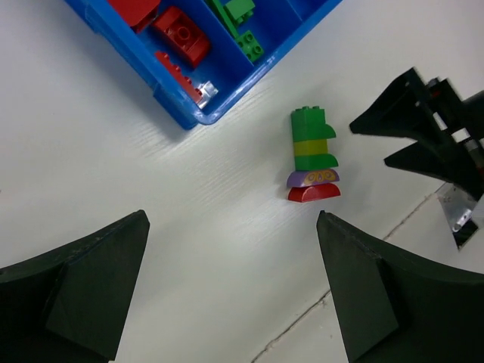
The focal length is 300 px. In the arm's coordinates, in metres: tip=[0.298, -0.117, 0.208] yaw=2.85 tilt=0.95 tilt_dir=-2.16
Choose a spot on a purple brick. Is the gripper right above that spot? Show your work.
Purple brick: at (299, 179)
Going straight down, the gripper lands at: (171, 201)
Offset right in the picture ≈ 0.157 m
Offset up in the picture ≈ 0.025 m
Picture right, in the arm's axes = (cos(yaw), sin(yaw)) = (cos(2.85), sin(2.85)) = (-0.958, 0.287)
Picture up, in the arm's axes = (-sin(yaw), cos(yaw)) = (-0.287, -0.958)
Move = offset right × picture right + offset up × picture up = 0.157 × (-0.958, 0.287) + 0.025 × (-0.287, -0.958) = (-0.158, 0.021) m
Target = tip + move = (0.298, -0.117) + (-0.158, 0.021) = (0.140, -0.096) m
Distance to move = √((-0.158)² + 0.021²) = 0.159 m
Lined up (within 0.02 m)? 0.159 ≥ 0.02, so no
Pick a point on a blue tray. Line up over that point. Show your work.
Blue tray: at (280, 23)
Going straight down, the gripper lands at: (171, 201)
Offset right in the picture ≈ 0.120 m
Offset up in the picture ≈ 0.208 m
Picture right, in the arm's axes = (cos(yaw), sin(yaw)) = (cos(2.85), sin(2.85)) = (-0.958, 0.287)
Picture up, in the arm's axes = (-sin(yaw), cos(yaw)) = (-0.287, -0.958)
Move = offset right × picture right + offset up × picture up = 0.120 × (-0.958, 0.287) + 0.208 × (-0.287, -0.958) = (-0.175, -0.165) m
Target = tip + move = (0.298, -0.117) + (-0.175, -0.165) = (0.123, -0.282) m
Distance to move = √((-0.175)² + (-0.165)²) = 0.241 m
Lined up before moving (within 0.02 m)? 0.241 ≥ 0.02, so no
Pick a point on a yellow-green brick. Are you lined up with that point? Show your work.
Yellow-green brick: at (311, 147)
Going straight down, the gripper lands at: (171, 201)
Offset right in the picture ≈ 0.170 m
Offset up in the picture ≈ 0.066 m
Picture right, in the arm's axes = (cos(yaw), sin(yaw)) = (cos(2.85), sin(2.85)) = (-0.958, 0.287)
Picture up, in the arm's axes = (-sin(yaw), cos(yaw)) = (-0.287, -0.958)
Move = offset right × picture right + offset up × picture up = 0.170 × (-0.958, 0.287) + 0.066 × (-0.287, -0.958) = (-0.182, -0.014) m
Target = tip + move = (0.298, -0.117) + (-0.182, -0.014) = (0.116, -0.131) m
Distance to move = √((-0.182)² + (-0.014)²) = 0.183 m
Lined up (within 0.02 m)? 0.183 ≥ 0.02, so no
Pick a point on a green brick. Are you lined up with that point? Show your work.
Green brick: at (325, 160)
Going straight down, the gripper lands at: (171, 201)
Offset right in the picture ≈ 0.192 m
Offset up in the picture ≈ 0.049 m
Picture right, in the arm's axes = (cos(yaw), sin(yaw)) = (cos(2.85), sin(2.85)) = (-0.958, 0.287)
Picture up, in the arm's axes = (-sin(yaw), cos(yaw)) = (-0.287, -0.958)
Move = offset right × picture right + offset up × picture up = 0.192 × (-0.958, 0.287) + 0.049 × (-0.287, -0.958) = (-0.198, 0.008) m
Target = tip + move = (0.298, -0.117) + (-0.198, 0.008) = (0.100, -0.109) m
Distance to move = √((-0.198)² + 0.008²) = 0.198 m
Lined up (within 0.02 m)? 0.198 ≥ 0.02, so no
